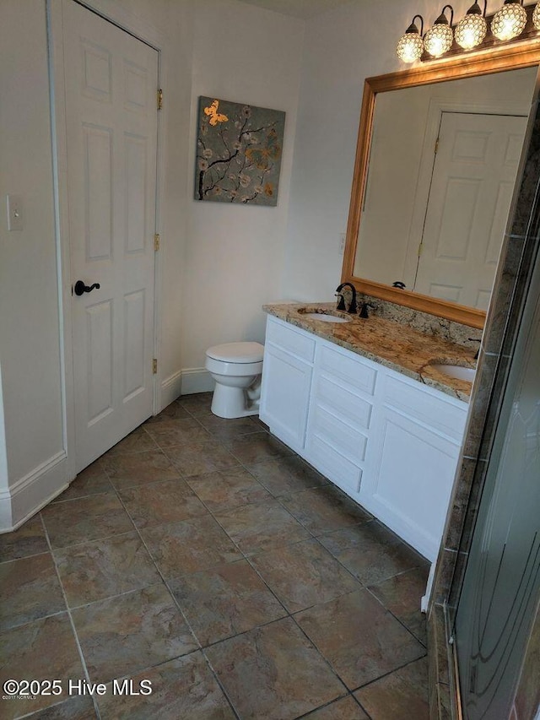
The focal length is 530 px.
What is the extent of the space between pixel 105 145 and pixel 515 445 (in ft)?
7.21

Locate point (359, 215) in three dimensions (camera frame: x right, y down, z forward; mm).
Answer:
(523, -848, 3139)

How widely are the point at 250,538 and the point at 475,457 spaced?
1.05 m

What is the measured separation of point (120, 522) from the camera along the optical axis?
7.57 feet

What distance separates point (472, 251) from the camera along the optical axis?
8.07 feet

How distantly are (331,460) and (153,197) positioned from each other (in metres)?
1.74

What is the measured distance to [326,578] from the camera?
206 centimetres

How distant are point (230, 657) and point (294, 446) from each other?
142 centimetres

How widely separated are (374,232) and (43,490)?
2.17 metres

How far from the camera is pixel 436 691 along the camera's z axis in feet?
4.91

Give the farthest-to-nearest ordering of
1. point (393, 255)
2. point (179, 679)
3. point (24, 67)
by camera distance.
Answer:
point (393, 255)
point (24, 67)
point (179, 679)

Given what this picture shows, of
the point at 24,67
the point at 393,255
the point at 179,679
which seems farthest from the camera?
the point at 393,255

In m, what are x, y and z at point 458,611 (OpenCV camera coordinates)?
(0.58, 0.77, 1.64)

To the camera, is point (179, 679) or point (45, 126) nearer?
point (179, 679)

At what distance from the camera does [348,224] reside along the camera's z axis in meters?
3.21

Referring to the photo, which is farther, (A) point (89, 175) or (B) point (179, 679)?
(A) point (89, 175)

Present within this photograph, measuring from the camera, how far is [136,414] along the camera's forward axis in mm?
3172

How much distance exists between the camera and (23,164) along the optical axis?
1979 mm

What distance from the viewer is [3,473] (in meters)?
2.13

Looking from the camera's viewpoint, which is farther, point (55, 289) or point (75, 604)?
point (55, 289)

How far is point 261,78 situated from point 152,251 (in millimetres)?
1363

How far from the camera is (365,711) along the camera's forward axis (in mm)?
1540

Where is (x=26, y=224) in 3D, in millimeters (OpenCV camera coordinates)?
(-933, -517, 2045)
